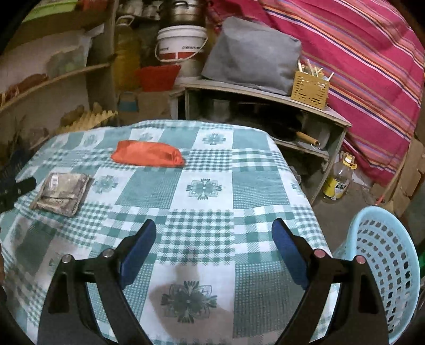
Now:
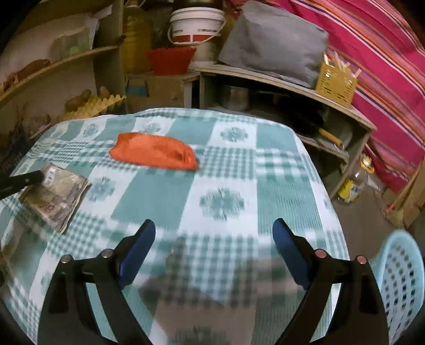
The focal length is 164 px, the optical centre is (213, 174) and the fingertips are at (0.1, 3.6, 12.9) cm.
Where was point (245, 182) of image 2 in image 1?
[222, 173]
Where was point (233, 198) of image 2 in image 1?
[213, 185]
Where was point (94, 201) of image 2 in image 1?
[101, 193]
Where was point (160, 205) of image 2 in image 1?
[155, 192]
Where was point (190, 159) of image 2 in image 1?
[178, 158]
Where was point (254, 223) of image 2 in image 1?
[230, 201]
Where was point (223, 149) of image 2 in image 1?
[205, 150]
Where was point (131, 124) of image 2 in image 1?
[127, 135]
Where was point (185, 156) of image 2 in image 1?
[174, 156]
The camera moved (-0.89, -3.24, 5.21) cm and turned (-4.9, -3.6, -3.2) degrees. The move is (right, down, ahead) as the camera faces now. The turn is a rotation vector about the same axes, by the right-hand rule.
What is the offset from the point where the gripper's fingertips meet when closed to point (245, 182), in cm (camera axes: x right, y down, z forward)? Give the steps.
In image 1: (222, 173)
Lens distortion: small
Without the rotation = (222, 173) rotated by (4.9, 3.6, 3.2) degrees = (233, 160)
Parallax in y = 160 - 182 = -22 px
Pixels from centre = 160 - 174 = -14 px
Depth = (focal length * move down - pixels from centre * move ahead) / parallax = (164 * (-3.24) - (-14) * 5.21) / (-22) = (-531.36 - (-72.94)) / (-22) = -458.42 / (-22) = 20.8 cm
Right of the camera: about 4.2 cm
Down from the camera: about 1.1 cm
Offset = (right, down, depth) - fingertips = (4.2, 1.1, 20.8) - (0.1, 3.6, 12.9) = (4.1, -2.5, 7.9) cm
Between the fingers? no
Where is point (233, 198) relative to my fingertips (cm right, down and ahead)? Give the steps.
In image 1: (213, 185)
Lens distortion: small
Without the rotation = (213, 185) rotated by (4.9, 3.6, 3.2) degrees = (223, 171)
Parallax in y = 171 - 198 = -27 px
Pixels from centre = 171 - 174 = -3 px
Depth = (focal length * move down - pixels from centre * move ahead) / parallax = (164 * (-3.24) - (-3) * 5.21) / (-27) = (-531.36 - (-15.63)) / (-27) = -515.73 / (-27) = 19.1 cm
Right of the camera: about 2.5 cm
Down from the camera: about 2.9 cm
Offset = (right, down, depth) - fingertips = (2.5, 2.9, 19.1) - (0.1, 3.6, 12.9) = (2.4, -0.7, 6.2) cm
Between the fingers? no
